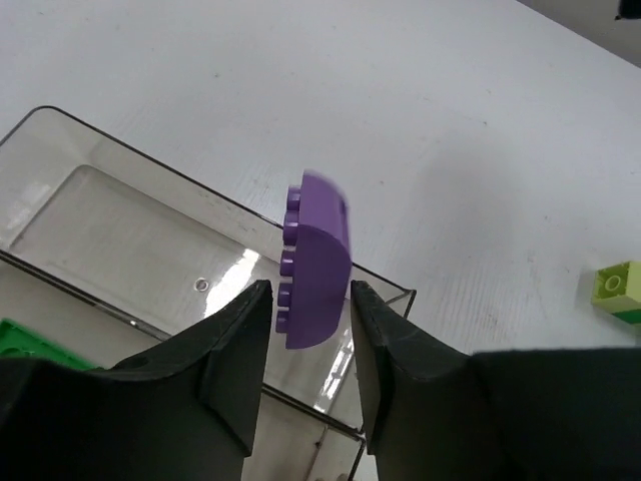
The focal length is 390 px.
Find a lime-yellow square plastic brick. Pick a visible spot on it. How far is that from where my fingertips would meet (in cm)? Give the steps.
Where the fingertips would meet: at (307, 288), depth: about 14.9 cm
Lime-yellow square plastic brick: at (617, 283), depth: about 30.4 cm
Forward = object depth - fingertip depth = 30.4 - 14.9 = 15.5 cm
Right of the fingertips: about 23.6 cm
Down from the fingertips: about 1.3 cm
Distance = sqrt(forward^2 + right^2 + down^2) = sqrt(15.5^2 + 23.6^2 + 1.3^2) = 28.3 cm
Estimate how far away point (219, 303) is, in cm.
25.0
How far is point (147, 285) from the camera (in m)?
0.244
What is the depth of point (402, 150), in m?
0.320
